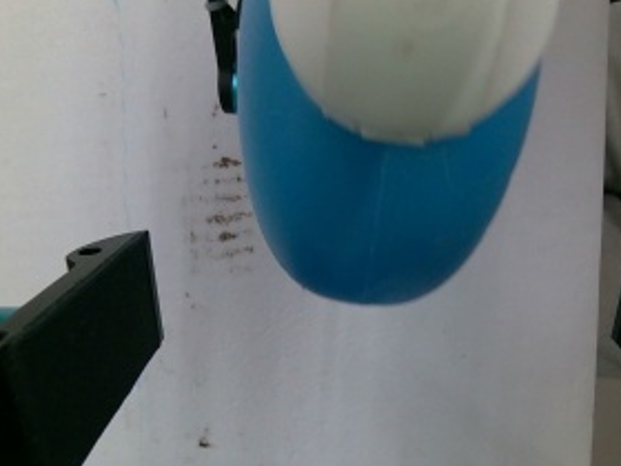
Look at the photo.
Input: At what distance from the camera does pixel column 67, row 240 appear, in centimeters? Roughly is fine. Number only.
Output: 31
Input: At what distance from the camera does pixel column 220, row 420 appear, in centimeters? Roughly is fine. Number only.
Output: 31
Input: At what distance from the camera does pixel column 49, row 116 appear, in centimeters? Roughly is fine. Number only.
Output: 30
